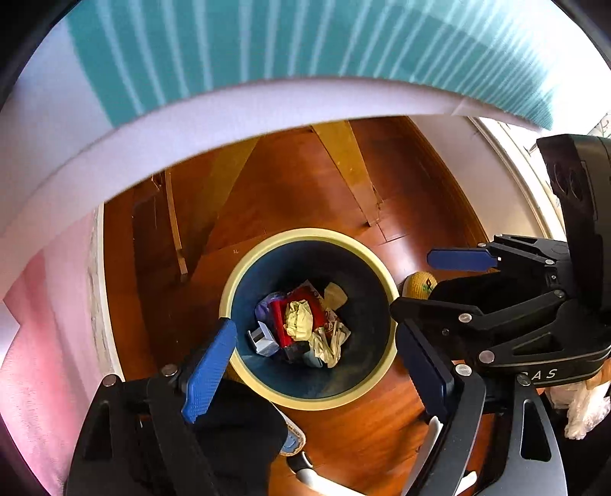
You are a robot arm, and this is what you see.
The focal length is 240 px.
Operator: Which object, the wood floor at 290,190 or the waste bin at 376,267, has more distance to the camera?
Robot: The farther one is the wood floor.
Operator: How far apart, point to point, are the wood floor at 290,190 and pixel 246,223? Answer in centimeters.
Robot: Around 15.1 centimeters.
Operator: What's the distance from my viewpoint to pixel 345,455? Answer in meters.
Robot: Approximately 0.450 meters.
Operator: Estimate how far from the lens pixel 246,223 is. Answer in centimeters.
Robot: Depth: 57.8 centimeters.
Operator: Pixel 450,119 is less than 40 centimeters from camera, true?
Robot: No.
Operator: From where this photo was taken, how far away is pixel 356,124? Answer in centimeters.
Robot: I'd say 74.5 centimeters.
